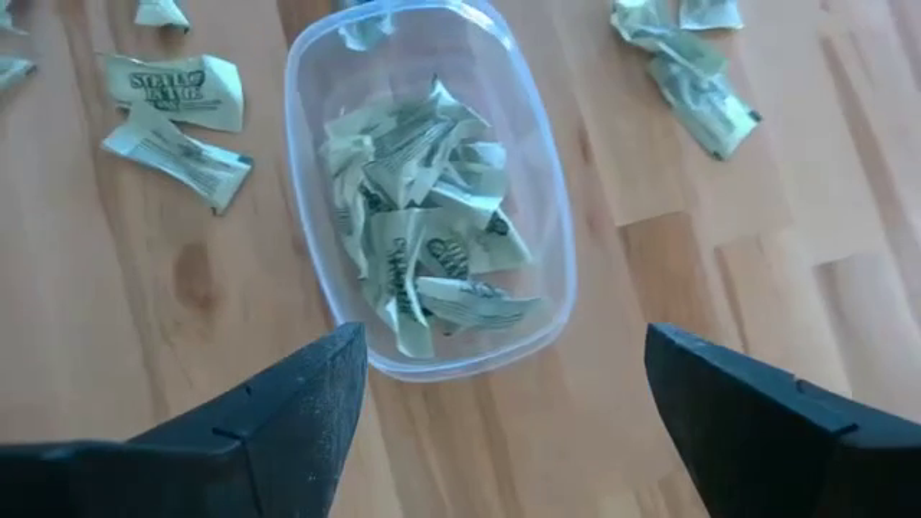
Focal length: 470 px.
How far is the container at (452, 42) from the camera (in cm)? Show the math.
Real span: about 12.6 cm
Opposite edges: (301, 218), (557, 154)
Span in the image = sqrt((557 - 301)^2 + (218 - 154)^2) = 264 px
Distance = focal length * real span / span in the image = 470 * 12.6 / 264 = 22.4 cm
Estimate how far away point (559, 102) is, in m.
0.231
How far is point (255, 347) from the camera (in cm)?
21.1
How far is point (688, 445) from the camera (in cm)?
9.0
